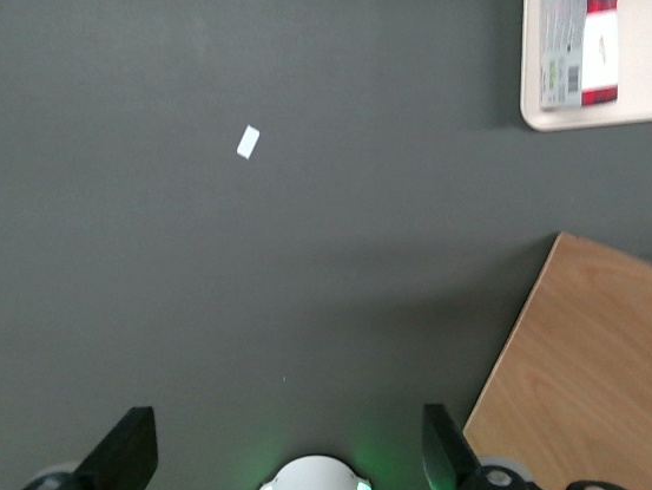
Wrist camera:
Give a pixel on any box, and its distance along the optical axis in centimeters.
[580, 37], 53.6 centimeters
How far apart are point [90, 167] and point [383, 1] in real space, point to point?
approx. 42.8 centimeters
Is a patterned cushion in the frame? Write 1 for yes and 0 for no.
0
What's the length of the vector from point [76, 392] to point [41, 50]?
approx. 48.6 centimeters
